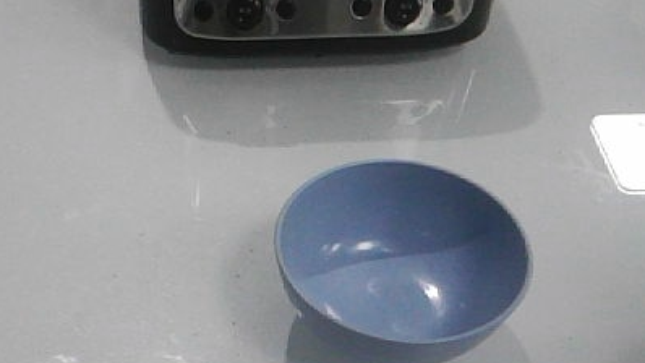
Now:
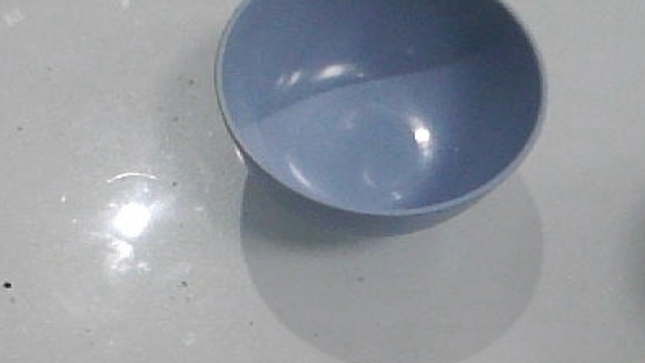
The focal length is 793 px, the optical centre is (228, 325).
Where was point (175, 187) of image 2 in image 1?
[234, 325]
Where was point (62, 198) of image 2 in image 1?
[143, 327]
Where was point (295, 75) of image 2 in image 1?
[335, 246]
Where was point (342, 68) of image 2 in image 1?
[372, 244]
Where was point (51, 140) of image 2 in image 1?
[137, 284]
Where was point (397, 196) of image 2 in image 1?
[415, 336]
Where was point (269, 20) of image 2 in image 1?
[316, 204]
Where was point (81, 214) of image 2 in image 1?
[157, 340]
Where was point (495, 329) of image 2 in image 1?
out of view
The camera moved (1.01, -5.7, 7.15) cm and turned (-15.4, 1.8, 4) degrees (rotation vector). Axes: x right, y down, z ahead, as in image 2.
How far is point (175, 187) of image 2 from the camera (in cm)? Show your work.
In image 1: (234, 325)
Lens distortion: small
With the camera's turn undone = (234, 325) rotated by (15.4, -1.8, -4) degrees = (201, 107)
Disparity in y = 107 - 187 = -80 px
Pixels from centre = 107 - 325 = -218 px
Depth = (focal length * move down - pixels from centre * move ahead) / disparity = (793 * (-5.7) - (-218) * 7.15) / (-80) = (-4520.1 - (-1558.7)) / (-80) = -2961.4 / (-80) = 37.0 cm
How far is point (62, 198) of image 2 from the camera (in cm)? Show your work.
In image 1: (143, 327)
Lens distortion: small
With the camera's turn undone = (143, 327) rotated by (15.4, -1.8, -4) degrees = (107, 116)
Disparity in y = 116 - 198 = -82 px
Pixels from centre = 116 - 325 = -209 px
Depth = (focal length * move down - pixels from centre * move ahead) / disparity = (793 * (-5.7) - (-209) * 7.15) / (-82) = (-4520.1 - (-1494.35)) / (-82) = -3025.75 / (-82) = 36.9 cm
